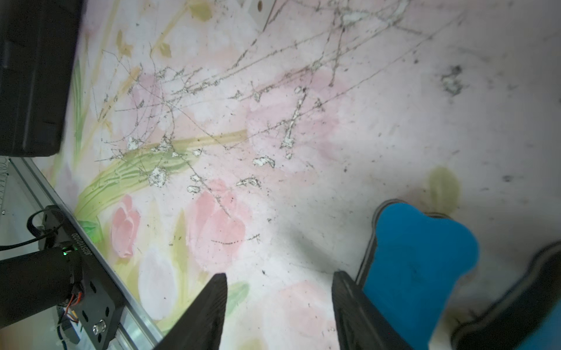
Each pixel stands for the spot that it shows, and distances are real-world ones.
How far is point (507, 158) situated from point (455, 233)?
4.3 cm

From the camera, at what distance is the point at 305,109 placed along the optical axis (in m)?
0.127

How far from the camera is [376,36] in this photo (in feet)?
0.358

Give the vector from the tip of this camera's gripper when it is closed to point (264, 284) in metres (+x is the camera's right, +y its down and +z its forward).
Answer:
(-0.010, 0.026, 0.047)

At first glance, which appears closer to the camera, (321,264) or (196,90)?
(321,264)

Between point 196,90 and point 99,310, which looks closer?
point 196,90

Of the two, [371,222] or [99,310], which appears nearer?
[371,222]

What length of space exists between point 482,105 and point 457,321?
0.311ft

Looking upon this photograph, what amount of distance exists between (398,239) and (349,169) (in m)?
0.042

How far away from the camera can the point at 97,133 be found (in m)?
0.239

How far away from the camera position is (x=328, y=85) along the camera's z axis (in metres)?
0.120

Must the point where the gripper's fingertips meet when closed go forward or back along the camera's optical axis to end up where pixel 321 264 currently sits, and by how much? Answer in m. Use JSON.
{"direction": "forward", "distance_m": 0.029}

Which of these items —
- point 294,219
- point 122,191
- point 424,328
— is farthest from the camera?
point 122,191

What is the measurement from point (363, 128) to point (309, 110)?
3.5cm

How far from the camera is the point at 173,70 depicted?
0.589 ft

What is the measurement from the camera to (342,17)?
11.7 cm

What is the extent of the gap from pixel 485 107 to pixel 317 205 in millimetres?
92

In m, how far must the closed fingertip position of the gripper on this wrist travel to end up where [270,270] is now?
0.047

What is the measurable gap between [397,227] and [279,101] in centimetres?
9.8

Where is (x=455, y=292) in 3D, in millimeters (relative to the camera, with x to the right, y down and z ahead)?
(84, 54, 93)

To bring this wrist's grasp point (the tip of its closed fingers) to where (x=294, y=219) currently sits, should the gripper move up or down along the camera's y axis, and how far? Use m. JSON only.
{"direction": "up", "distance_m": 0.020}

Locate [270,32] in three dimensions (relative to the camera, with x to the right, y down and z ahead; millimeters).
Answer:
(-5, -90, 137)

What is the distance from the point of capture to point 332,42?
11.9cm

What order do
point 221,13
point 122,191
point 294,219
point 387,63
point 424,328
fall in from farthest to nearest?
point 122,191 > point 221,13 > point 294,219 > point 387,63 > point 424,328

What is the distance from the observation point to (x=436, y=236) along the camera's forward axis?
3.22 inches

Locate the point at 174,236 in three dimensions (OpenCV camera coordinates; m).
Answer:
(-0.096, 0.057, 0.182)

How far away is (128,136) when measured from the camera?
0.694ft
